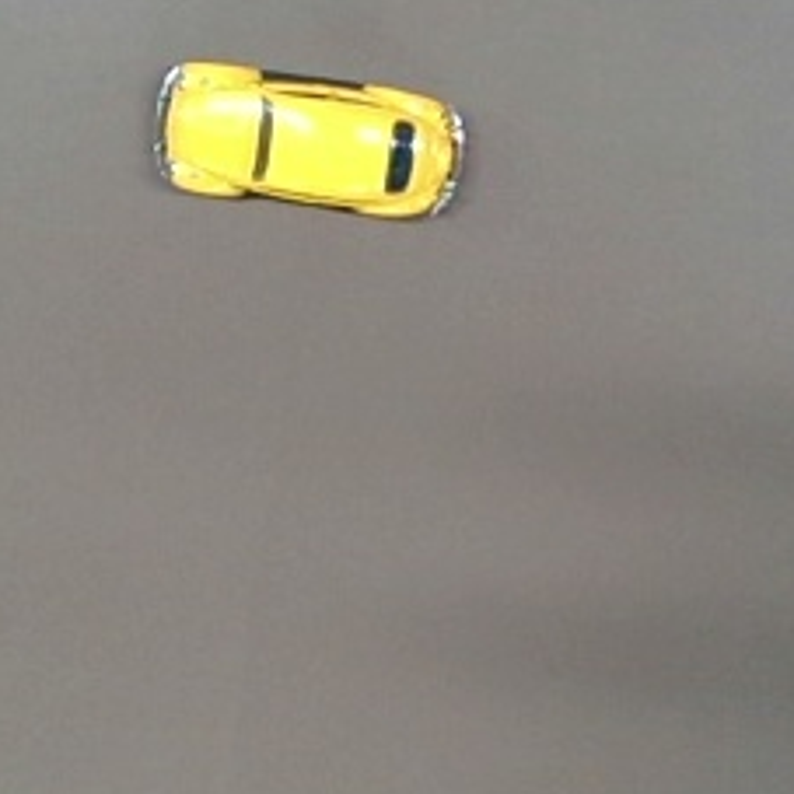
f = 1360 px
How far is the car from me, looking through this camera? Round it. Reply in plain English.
48 cm.
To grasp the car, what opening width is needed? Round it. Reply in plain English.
roughly 4 cm
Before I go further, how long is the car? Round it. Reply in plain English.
around 11 cm
